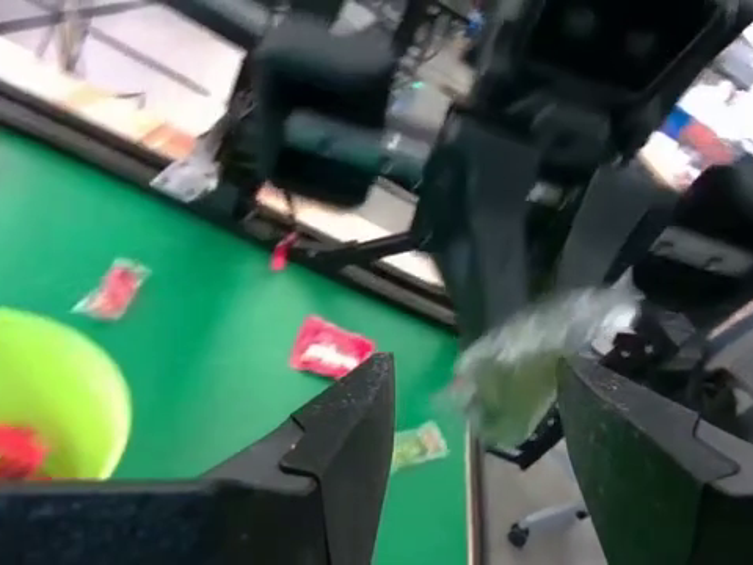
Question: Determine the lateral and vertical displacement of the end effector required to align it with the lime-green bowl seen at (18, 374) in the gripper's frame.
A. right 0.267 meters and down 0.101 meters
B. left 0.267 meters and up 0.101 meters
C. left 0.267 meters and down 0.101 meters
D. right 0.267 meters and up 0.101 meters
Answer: C

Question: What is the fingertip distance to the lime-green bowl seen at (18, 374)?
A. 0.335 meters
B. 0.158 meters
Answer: A

